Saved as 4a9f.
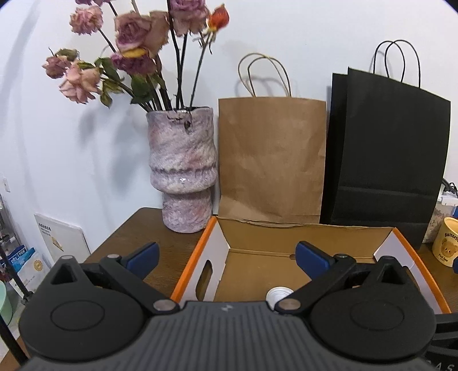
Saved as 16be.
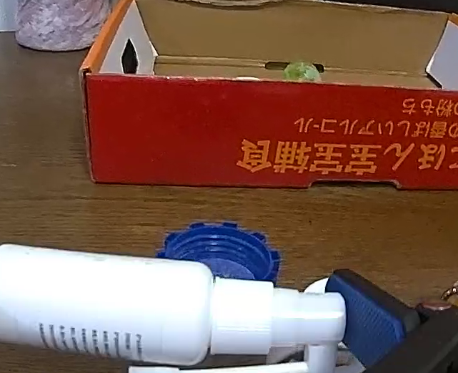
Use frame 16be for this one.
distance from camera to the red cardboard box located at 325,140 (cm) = 30.5
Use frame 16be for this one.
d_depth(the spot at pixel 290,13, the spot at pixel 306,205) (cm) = 17.5
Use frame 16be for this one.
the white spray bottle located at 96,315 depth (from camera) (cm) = 12.3
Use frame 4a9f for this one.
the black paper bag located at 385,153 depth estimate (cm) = 28.7
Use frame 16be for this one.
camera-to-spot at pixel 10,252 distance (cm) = 13.0
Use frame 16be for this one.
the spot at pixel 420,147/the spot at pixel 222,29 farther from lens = spot at pixel 222,29
